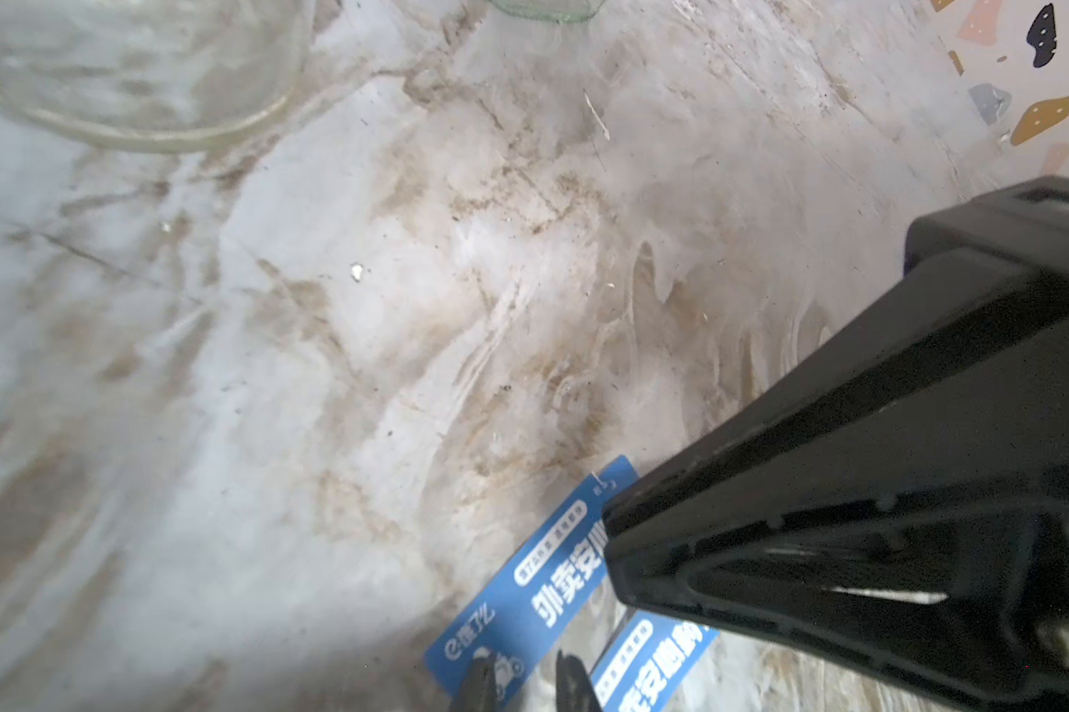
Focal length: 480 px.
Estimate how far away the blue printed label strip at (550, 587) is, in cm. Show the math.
Physical size: about 2.0 cm
Edges: (514, 554), (576, 611)
Apparent size = sqrt((576 - 514)^2 + (611 - 554)^2) = 84 px
Depth = focal length * physical size / apparent size = 480 * 2.0 / 84 = 11.4 cm
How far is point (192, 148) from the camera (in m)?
0.101
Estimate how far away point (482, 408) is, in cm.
11.5
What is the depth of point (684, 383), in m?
0.151
